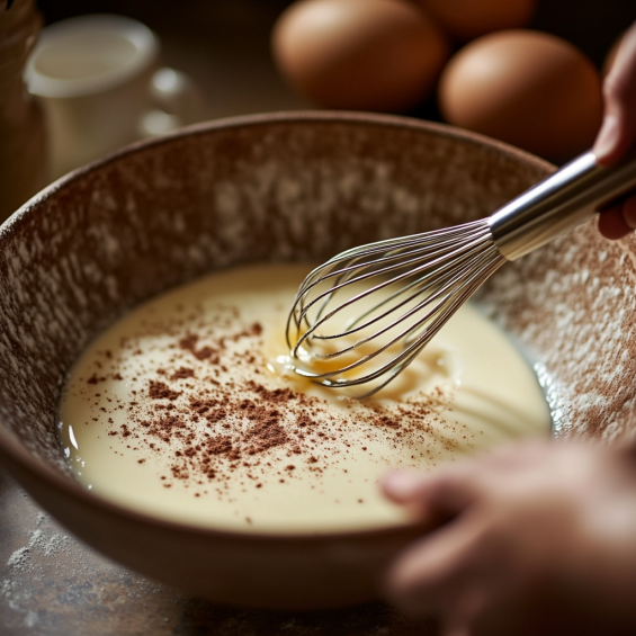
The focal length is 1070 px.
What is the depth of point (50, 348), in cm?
28.2
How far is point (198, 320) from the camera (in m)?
0.31
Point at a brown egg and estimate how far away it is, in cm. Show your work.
Pixel: (525, 92)
Endpoints: (444, 71), (600, 113)
Span in pixels = √((600 − 444)² + (113 − 71)²) = 162 px
True span ≈ 5.4 cm
Depth = focal length × true span / span in pixels = 1070 × 5.4 / 162 = 35.7 cm
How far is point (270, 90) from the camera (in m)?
0.42
